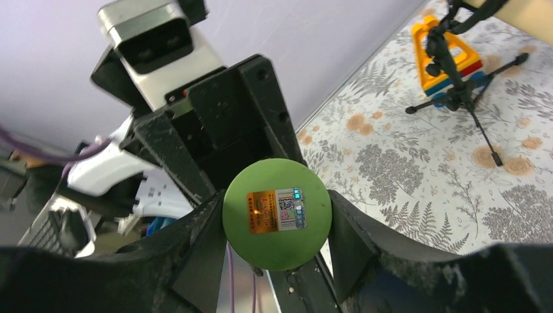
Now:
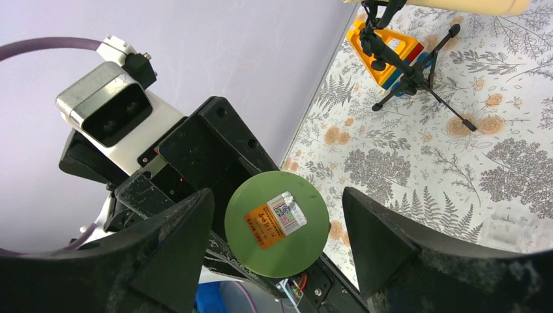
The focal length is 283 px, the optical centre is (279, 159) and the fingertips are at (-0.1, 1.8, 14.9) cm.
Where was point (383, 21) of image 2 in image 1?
[461, 27]
